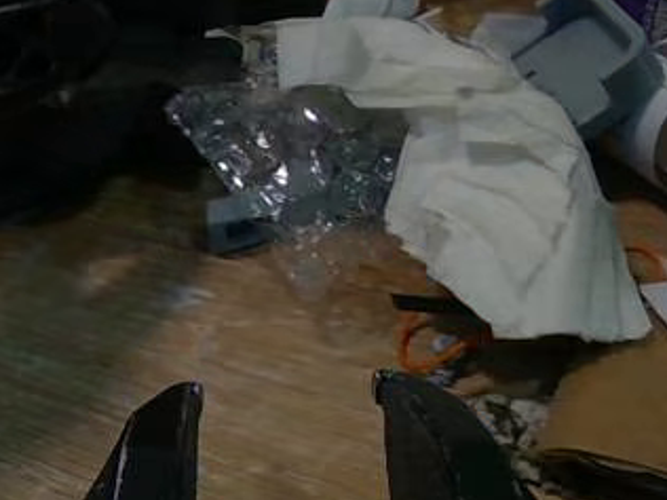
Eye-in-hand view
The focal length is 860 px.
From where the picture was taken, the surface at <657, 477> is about 0.140 meters away.
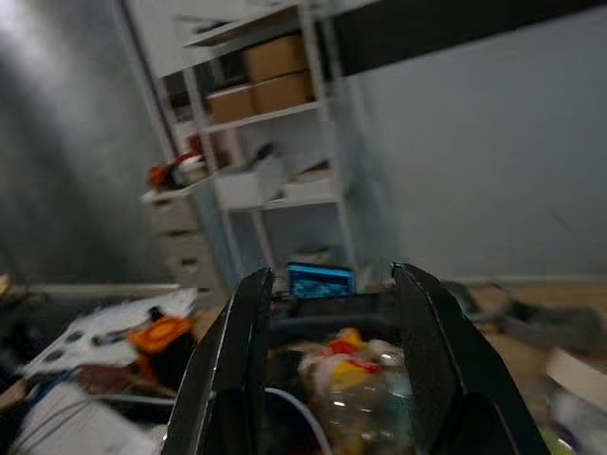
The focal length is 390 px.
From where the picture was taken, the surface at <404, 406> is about 0.271 meters away.
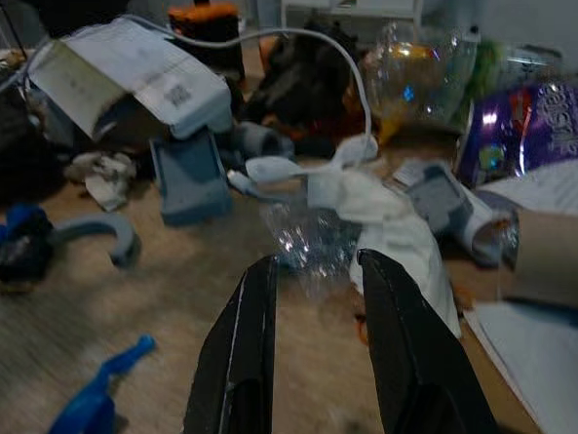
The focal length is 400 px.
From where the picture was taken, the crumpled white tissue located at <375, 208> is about 0.194 meters away.
